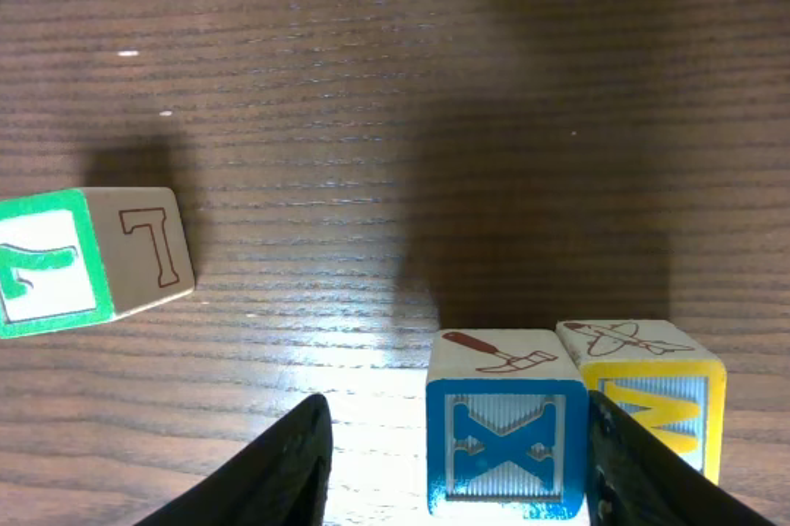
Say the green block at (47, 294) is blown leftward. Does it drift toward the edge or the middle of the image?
the edge
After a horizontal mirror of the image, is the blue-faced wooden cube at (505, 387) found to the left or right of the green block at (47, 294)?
left
